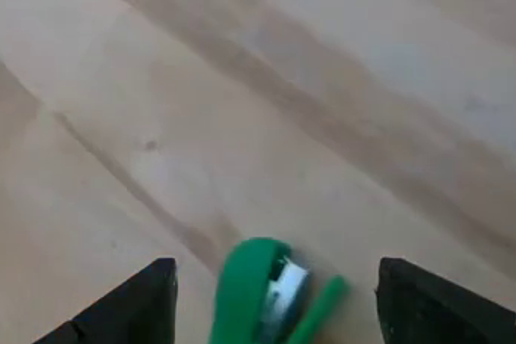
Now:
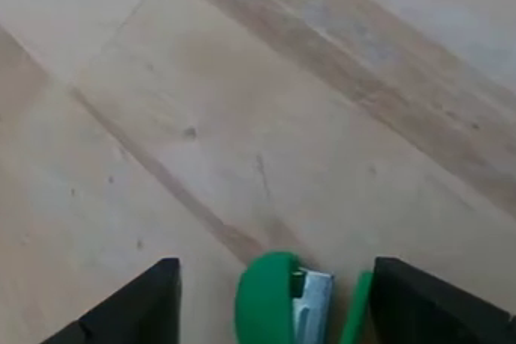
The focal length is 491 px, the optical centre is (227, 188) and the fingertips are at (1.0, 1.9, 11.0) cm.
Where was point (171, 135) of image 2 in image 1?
[136, 149]
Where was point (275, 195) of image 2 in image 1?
[222, 197]
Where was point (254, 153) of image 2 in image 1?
[204, 161]
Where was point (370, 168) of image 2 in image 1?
[300, 171]
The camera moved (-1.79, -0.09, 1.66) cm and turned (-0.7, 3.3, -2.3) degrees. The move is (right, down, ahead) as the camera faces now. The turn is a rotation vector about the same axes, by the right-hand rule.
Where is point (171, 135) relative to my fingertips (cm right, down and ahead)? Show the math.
Same point in image 1: (136, 149)
Lens distortion: small
Corrected for the turn = (136, 149) rotated by (0.7, -3.3, 2.3) degrees = (108, 138)
Shift in x = 108 - 171 = -63 px
Pixels from centre = 108 - 227 = -119 px
Depth = (focal length × move right - pixels from centre × move ahead) / shift = (491 × (-1.79) - (-119) × 1.66) / (-63) = (-878.89 - (-197.54)) / (-63) = -681.35 / (-63) = 10.8 cm
Right of the camera = (x - centre x) × depth / focal length = (171 - 227) × 10.8 / 491 = -1.2 cm
Down from the camera = (y - centre y) × depth / focal length = (135 - 188) × 10.8 / 491 = -1.2 cm
Offset = (right, down, depth) - fingertips = (-1.2, -1.2, 10.8) - (1.0, 1.9, 11.0) = (-2.2, -3.1, -0.2) cm
Between the fingers? no
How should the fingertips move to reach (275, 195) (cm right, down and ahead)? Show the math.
Same point in image 1: (222, 197)
Lens distortion: small
Corrected for the turn = (222, 197) rotated by (0.7, -3.3, 2.3) degrees = (193, 190)
Shift in x = 193 - 275 = -82 px
Pixels from centre = 193 - 227 = -34 px
Depth = (focal length × move right - pixels from centre × move ahead) / shift = (491 × (-1.79) - (-34) × 1.66) / (-82) = (-878.89 - (-56.44)) / (-82) = -822.45 / (-82) = 10.0 cm
Right of the camera = (x - centre x) × depth / focal length = (275 - 227) × 10.0 / 491 = 1.0 cm
Down from the camera = (y - centre y) × depth / focal length = (195 - 188) × 10.0 / 491 = 0.1 cm
Offset = (right, down, depth) - fingertips = (1.0, 0.1, 10.0) - (1.0, 1.9, 11.0) = (0.0, -1.8, -1.0) cm
Between the fingers? no
